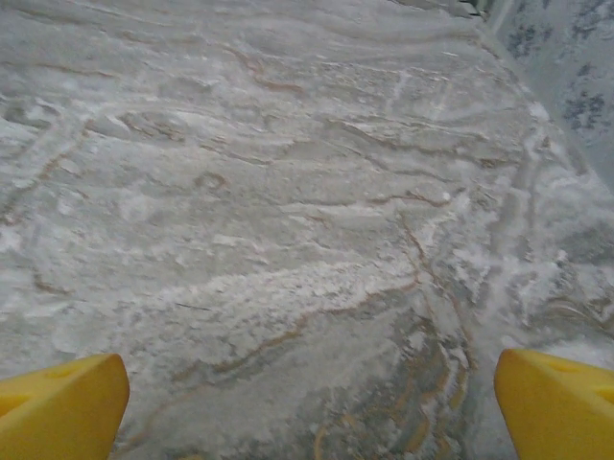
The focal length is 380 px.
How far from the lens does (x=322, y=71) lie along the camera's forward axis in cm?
25.5

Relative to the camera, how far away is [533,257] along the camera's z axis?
18.4 cm

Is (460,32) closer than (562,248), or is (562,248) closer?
(562,248)

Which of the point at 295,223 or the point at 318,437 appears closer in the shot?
the point at 318,437

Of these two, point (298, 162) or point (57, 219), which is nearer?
point (57, 219)

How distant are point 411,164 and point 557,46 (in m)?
0.261

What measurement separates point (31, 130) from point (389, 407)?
0.213 meters

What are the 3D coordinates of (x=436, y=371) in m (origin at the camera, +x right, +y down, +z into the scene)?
(0.050, 0.055, 0.145)

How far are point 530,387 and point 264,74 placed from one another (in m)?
0.227

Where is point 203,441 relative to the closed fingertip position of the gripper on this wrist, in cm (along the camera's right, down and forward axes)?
(-3.5, 3.3, 2.8)

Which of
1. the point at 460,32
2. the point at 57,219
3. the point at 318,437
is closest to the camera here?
the point at 318,437

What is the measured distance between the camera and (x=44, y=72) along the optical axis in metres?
0.217

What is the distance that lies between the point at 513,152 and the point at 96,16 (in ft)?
0.967

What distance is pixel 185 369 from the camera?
0.133 metres

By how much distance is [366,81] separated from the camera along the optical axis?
255mm

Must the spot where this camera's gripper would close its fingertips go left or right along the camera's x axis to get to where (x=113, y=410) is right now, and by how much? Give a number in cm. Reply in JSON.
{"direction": "left", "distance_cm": 4.8}

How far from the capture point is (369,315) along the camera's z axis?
0.507 feet

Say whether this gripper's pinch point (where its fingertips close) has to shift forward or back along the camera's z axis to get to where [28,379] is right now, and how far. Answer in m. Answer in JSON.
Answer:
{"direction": "back", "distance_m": 0.017}

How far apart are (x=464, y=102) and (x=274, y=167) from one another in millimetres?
150

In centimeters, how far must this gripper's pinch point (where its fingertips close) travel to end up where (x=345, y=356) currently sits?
5.3

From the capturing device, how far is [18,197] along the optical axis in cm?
16.4

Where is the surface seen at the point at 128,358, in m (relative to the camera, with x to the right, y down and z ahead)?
(-0.064, 0.046, 0.132)

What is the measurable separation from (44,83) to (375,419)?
244 mm

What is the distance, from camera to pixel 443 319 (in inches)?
6.22

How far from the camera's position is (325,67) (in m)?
0.258

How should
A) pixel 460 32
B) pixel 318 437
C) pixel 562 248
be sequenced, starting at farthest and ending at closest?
pixel 460 32
pixel 562 248
pixel 318 437

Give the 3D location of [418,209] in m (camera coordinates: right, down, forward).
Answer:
(0.057, -0.011, 0.193)
